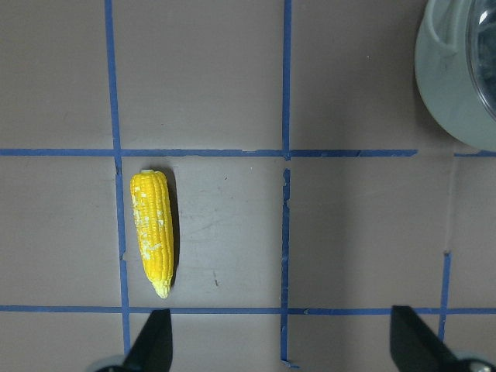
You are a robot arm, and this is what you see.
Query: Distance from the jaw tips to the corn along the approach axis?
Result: 0.315 m along the approach axis.
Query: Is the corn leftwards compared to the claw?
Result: Yep
